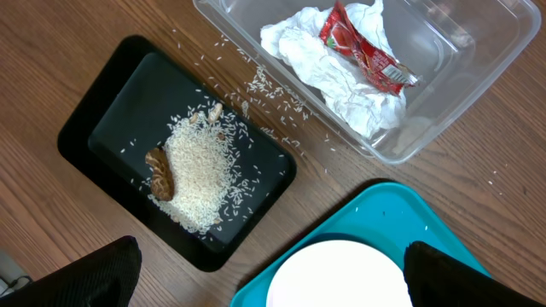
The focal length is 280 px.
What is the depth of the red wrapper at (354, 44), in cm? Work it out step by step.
True size ≈ 11.6 cm
Opposite edges: (327, 18), (401, 89)
Apparent size = √((401 - 327)² + (89 - 18)²) = 103 px
Depth = focal length × true size / apparent size = 280 × 11.6 / 103 = 31.5 cm
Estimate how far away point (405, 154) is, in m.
0.27
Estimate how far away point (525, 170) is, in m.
0.34
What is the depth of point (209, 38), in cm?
36.6
